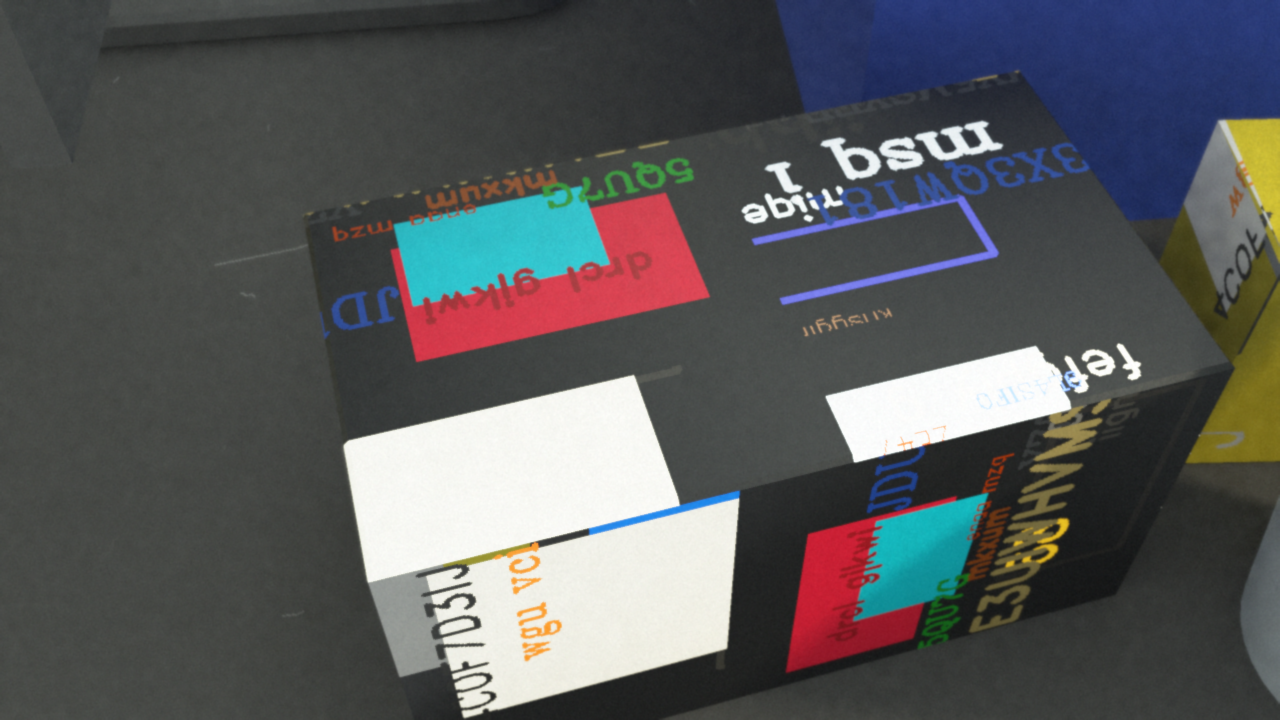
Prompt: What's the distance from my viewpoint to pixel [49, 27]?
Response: I'd say 17.8 cm.

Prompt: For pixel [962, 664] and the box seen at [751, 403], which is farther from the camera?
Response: The farther one is pixel [962, 664].

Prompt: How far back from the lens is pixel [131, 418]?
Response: 27.6 cm, roughly.

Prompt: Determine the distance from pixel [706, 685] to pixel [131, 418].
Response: That's roughly 13.2 cm.

